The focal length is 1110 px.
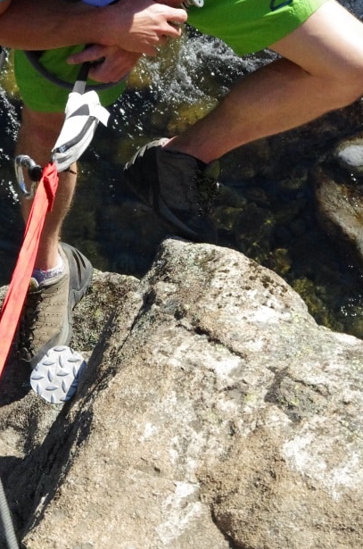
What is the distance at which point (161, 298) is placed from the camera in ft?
11.5

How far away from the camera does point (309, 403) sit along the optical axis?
3.06 meters

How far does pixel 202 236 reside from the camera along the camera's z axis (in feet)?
13.5

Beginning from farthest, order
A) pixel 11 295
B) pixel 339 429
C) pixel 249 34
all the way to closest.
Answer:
pixel 249 34 > pixel 339 429 > pixel 11 295

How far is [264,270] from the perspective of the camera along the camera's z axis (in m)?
3.62

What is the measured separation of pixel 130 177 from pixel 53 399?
0.93 meters

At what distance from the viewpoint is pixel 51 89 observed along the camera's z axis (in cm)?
370

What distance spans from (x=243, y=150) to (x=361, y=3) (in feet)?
4.15

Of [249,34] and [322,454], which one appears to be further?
[249,34]

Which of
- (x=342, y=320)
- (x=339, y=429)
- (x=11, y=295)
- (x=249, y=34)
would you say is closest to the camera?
(x=11, y=295)

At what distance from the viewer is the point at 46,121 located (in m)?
3.85

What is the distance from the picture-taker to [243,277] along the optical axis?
348cm

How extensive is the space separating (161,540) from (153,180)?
1535 mm

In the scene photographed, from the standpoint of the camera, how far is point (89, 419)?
315 centimetres

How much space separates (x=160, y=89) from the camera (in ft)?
21.0

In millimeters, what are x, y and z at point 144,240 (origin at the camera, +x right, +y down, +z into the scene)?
(-204, -185, 6036)

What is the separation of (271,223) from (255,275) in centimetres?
256

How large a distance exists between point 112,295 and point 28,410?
1.99 ft

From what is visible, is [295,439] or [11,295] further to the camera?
[295,439]

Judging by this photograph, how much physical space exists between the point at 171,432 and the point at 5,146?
354 cm

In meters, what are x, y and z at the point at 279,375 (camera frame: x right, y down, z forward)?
(0.27, 0.28, 3.16)

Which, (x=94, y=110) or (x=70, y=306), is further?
(x=70, y=306)

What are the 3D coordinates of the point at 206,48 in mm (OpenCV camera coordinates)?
(151, -1342, 6538)
